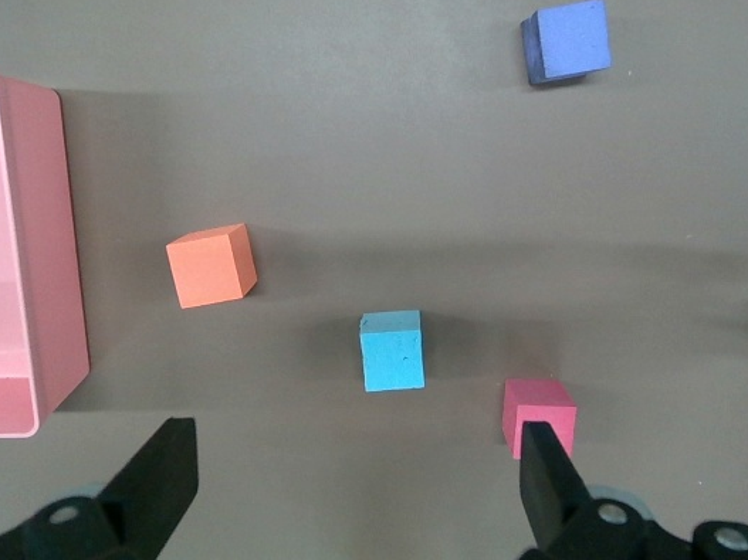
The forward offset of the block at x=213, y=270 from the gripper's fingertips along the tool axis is 0.34 m.
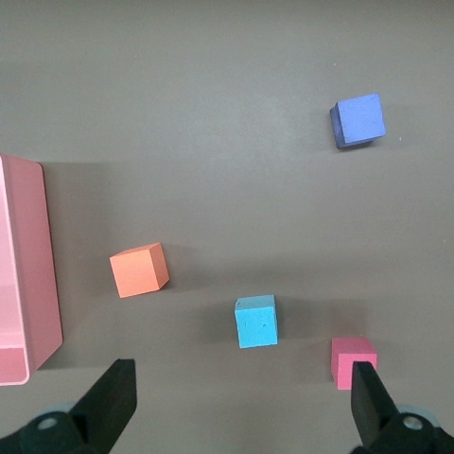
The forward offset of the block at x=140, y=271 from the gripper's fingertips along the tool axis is 0.36 m.
